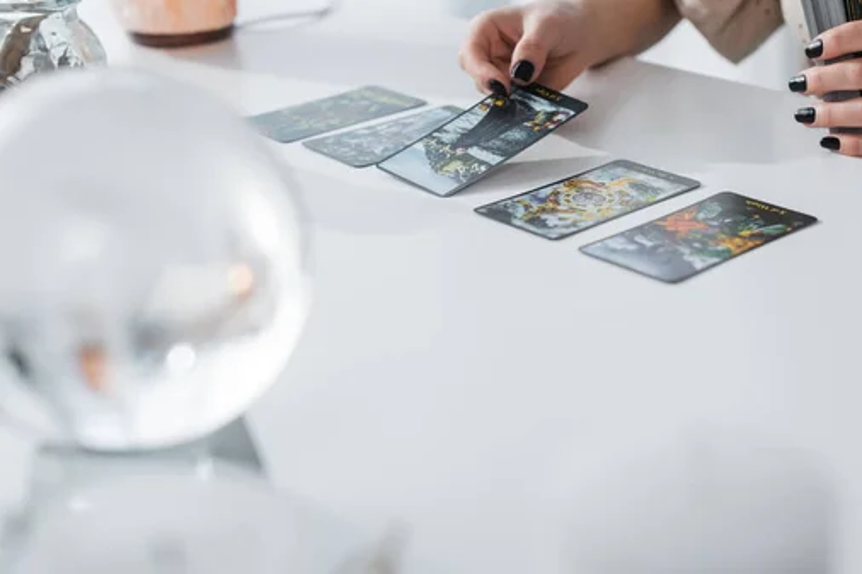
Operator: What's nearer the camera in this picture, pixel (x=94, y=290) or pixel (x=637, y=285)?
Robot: Pixel (x=94, y=290).
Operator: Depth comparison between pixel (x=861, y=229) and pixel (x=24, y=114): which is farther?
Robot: Pixel (x=861, y=229).
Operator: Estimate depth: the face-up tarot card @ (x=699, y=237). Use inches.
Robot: 38.1 inches.
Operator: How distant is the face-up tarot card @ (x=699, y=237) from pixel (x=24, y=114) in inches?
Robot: 15.5 inches.
